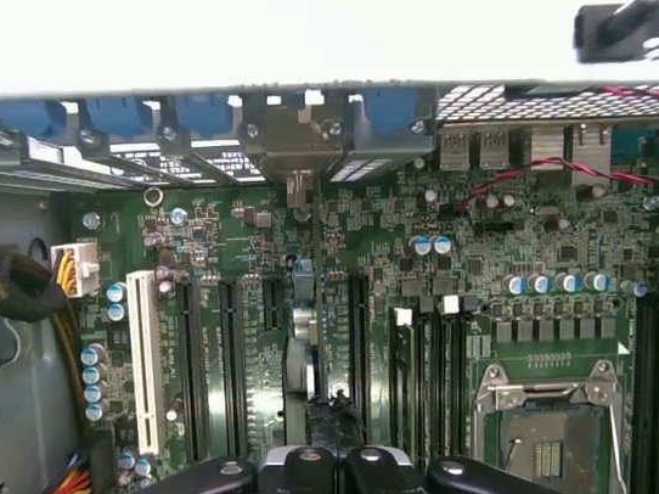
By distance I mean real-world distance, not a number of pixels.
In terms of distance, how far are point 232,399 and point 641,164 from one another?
229mm

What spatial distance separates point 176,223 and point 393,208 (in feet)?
0.337

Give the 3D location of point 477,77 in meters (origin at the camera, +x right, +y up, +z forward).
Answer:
(0.024, 0.028, 0.081)

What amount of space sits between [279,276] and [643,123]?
170mm

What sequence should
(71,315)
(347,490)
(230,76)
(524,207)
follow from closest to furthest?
1. (230,76)
2. (347,490)
3. (71,315)
4. (524,207)

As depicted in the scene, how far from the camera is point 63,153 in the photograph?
0.436 ft

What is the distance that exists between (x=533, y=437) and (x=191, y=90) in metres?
0.238

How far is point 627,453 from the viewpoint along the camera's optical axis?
0.811ft

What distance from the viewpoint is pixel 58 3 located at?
0.075 meters

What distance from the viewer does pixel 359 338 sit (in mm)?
232

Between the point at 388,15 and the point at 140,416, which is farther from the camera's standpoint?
the point at 140,416

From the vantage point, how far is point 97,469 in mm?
210

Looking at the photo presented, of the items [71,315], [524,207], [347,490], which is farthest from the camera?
[524,207]

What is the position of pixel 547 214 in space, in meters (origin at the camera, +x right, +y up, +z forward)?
(0.105, 0.015, 0.237)

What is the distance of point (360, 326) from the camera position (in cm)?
23.1

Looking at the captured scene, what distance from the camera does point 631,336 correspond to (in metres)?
0.244

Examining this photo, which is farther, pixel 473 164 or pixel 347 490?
pixel 473 164

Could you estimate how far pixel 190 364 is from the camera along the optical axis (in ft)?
0.745

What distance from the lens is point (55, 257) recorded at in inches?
7.77

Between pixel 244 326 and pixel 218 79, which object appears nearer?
pixel 218 79

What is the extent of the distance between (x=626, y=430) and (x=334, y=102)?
23.6 cm

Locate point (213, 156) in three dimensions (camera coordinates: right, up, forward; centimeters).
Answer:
(-3.3, 2.6, 13.6)

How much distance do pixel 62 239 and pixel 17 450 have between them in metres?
0.094
